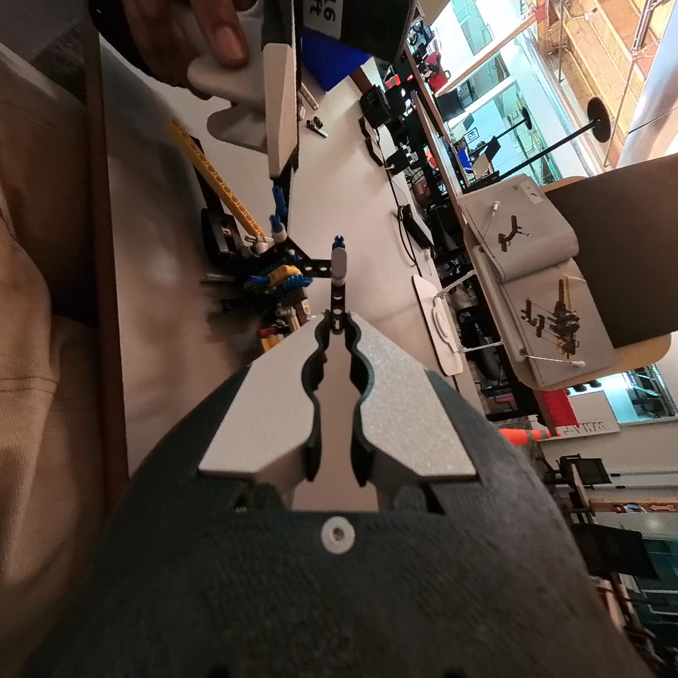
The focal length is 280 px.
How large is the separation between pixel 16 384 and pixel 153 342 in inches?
2.22

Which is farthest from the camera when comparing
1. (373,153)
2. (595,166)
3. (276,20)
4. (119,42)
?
(595,166)

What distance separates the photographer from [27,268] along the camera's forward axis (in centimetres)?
15.7

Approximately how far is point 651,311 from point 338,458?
0.565 meters

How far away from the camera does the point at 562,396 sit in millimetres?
1503

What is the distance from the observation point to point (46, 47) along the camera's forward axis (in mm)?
643

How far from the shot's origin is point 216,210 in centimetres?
21.5

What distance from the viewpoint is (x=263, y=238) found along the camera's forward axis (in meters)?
0.206

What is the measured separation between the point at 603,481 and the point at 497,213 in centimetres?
573.2

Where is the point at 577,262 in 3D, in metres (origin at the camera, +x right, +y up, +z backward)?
(0.397, 0.126, -0.473)

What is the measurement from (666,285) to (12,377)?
0.764 metres

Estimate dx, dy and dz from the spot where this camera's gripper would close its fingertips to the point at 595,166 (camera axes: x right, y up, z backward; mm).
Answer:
(4401, 2935, -4721)

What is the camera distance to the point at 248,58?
0.518 feet

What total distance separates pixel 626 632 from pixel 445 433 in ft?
9.101

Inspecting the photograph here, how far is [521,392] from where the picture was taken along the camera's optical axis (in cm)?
170.4

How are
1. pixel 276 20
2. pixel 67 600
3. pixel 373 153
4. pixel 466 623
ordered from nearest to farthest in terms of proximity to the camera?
pixel 466 623, pixel 67 600, pixel 276 20, pixel 373 153

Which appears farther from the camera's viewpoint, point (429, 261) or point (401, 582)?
point (429, 261)

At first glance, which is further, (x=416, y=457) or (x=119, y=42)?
(x=119, y=42)

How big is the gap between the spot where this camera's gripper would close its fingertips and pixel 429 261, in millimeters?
700

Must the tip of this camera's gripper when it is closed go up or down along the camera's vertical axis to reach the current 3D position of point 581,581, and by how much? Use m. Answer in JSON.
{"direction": "down", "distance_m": 0.055}

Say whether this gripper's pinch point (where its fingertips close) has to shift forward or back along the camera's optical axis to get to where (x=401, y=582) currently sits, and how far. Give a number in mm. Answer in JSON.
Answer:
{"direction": "back", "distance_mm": 108}

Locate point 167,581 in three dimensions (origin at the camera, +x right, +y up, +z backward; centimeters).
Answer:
(-2.7, -3.8, -4.4)

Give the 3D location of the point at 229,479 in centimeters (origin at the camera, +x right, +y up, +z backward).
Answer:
(-2.4, -3.1, -6.3)

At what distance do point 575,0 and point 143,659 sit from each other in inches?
326.80

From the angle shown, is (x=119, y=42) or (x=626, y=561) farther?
(x=626, y=561)

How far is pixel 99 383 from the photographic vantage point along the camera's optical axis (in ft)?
0.548

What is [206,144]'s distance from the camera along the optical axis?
24.8 cm
